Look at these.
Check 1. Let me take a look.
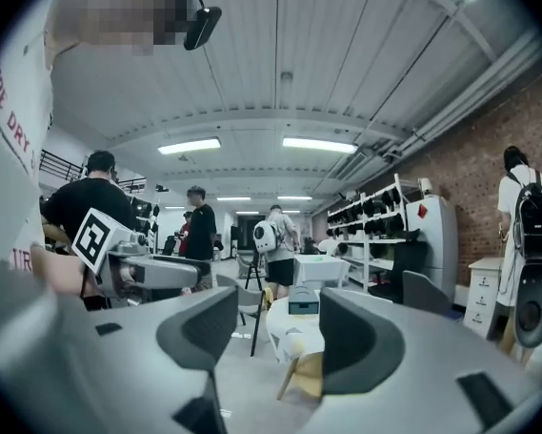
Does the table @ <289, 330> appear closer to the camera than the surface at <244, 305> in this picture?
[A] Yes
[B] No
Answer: A
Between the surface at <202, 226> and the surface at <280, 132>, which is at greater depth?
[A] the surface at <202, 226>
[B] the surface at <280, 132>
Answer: B
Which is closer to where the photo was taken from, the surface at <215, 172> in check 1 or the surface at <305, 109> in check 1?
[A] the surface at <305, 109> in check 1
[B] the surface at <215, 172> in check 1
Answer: A
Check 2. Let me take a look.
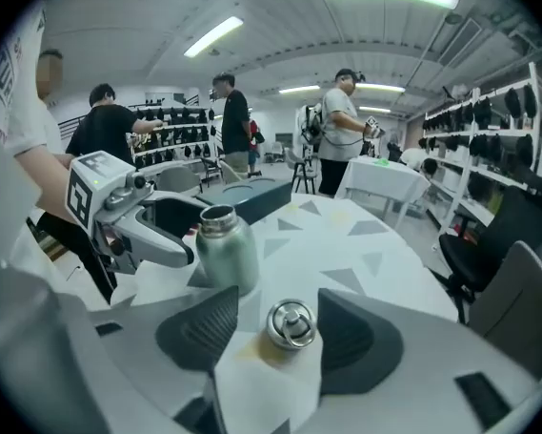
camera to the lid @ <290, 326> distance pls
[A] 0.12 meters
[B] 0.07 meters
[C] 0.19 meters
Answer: A
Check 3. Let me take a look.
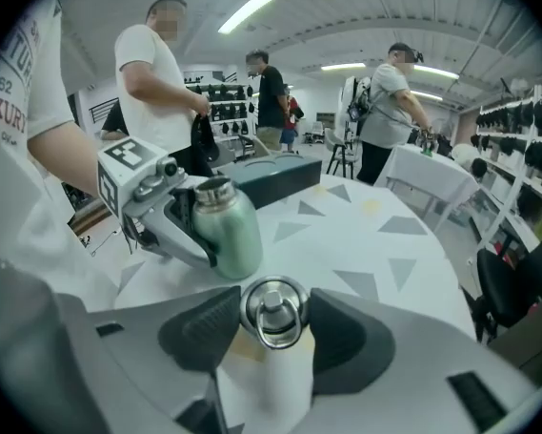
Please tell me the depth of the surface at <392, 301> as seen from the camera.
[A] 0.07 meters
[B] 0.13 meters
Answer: B
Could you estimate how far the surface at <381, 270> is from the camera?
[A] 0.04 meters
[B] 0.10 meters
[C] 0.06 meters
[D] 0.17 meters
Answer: D
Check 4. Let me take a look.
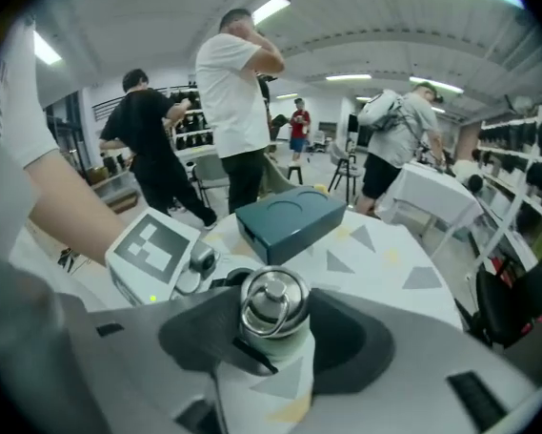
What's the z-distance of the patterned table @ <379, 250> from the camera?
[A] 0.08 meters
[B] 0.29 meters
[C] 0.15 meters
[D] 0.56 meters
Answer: B
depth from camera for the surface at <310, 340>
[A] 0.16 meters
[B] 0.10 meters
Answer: A
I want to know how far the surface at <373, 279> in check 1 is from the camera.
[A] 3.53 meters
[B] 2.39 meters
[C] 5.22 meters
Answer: B
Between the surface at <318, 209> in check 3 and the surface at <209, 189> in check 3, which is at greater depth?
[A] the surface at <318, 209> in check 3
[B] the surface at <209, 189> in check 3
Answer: A
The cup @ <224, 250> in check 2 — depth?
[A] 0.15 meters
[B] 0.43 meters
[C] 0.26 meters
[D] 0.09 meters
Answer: A
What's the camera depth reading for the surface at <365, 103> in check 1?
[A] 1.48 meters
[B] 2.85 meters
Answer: A
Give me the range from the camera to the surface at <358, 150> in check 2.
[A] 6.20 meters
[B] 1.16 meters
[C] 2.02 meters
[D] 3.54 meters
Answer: B
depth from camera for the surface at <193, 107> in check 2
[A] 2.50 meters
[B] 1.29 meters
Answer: A
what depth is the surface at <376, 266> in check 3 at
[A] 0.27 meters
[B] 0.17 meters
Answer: B
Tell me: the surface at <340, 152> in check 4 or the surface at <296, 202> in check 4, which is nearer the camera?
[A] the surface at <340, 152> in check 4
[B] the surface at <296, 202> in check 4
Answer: B
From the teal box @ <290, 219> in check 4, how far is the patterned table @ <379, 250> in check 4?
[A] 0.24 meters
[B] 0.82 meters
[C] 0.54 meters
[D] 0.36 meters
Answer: A
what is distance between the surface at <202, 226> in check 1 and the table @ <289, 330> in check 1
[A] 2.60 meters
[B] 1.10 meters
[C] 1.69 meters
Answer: C
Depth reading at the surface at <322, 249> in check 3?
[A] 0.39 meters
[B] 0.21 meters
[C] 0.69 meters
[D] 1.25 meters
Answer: B
